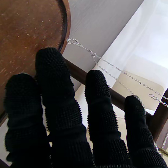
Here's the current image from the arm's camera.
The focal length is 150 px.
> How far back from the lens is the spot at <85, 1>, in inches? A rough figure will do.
8
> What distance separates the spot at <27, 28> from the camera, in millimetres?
145
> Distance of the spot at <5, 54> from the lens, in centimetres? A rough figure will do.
14
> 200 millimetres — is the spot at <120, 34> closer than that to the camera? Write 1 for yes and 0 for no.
0
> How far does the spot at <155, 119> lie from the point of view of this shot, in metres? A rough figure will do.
0.15
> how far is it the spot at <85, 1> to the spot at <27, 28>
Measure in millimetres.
98
